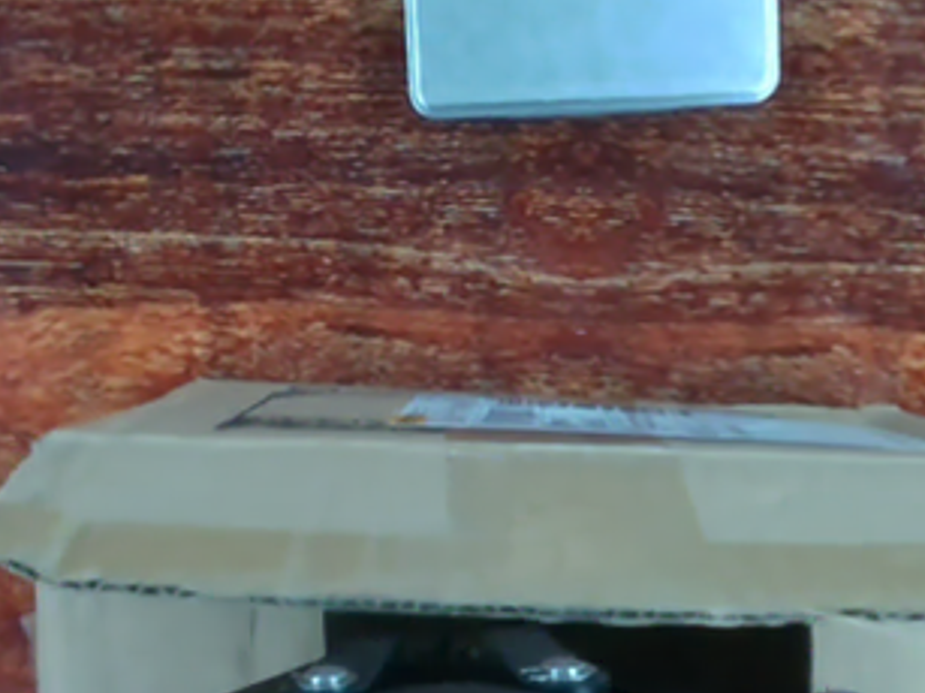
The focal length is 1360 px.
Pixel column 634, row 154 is 0 cm above the table.
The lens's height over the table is 41 cm.
